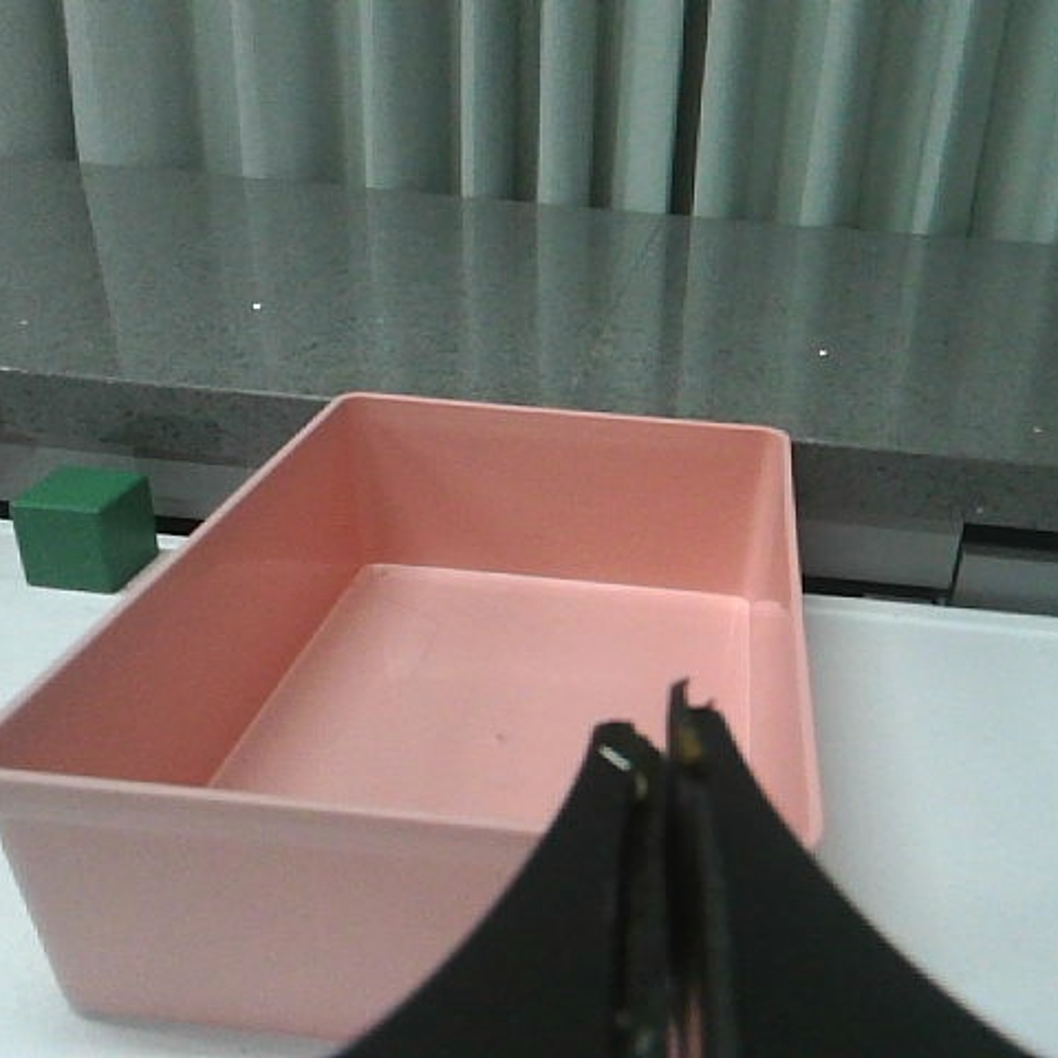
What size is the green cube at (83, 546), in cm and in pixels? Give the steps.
Real size ≈ 6.7 cm
Opposite edges: (83, 468), (83, 589)
Size in pixels = 589 - 468 = 121 px
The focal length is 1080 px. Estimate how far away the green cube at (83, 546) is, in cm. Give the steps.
Depth = focal length · real size / size in pixels = 1080 · 6.7 / 121 = 59.8 cm
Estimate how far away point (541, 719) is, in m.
0.494
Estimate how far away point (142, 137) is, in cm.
121.2
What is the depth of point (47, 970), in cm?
36.2
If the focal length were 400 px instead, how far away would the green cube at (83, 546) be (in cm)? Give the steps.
Depth = focal length · real size / size in pixels = 400 · 6.7 / 121 = 22.1 cm
